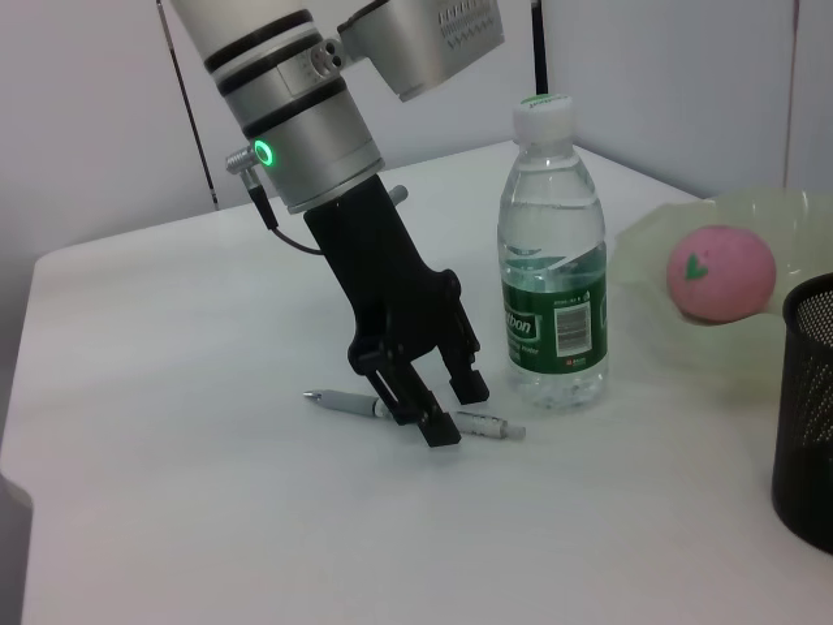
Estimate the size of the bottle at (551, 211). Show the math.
Actual size: about 17.8 cm
Edge pixels: (550, 95), (554, 408)
Size in the image = sqrt((554 - 550)^2 + (408 - 95)^2) = 313 px
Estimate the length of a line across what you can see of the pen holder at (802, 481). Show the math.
Actual size: about 11.4 cm
Edge pixels: (803, 284), (803, 538)
Size in the image = 538 - 284 = 254 px
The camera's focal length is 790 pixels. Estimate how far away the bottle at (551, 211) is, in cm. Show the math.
Depth = focal length * actual size / size in the image = 790 * 17.8 / 313 = 44.9 cm
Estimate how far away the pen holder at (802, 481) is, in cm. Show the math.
Depth = focal length * actual size / size in the image = 790 * 11.4 / 254 = 35.5 cm
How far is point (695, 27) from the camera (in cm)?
68.3
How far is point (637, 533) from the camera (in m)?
0.38
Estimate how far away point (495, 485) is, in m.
0.42
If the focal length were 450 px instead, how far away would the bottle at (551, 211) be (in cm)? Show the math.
Depth = focal length * actual size / size in the image = 450 * 17.8 / 313 = 25.6 cm
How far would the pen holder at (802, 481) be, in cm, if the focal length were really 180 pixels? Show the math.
Depth = focal length * actual size / size in the image = 180 * 11.4 / 254 = 8.1 cm
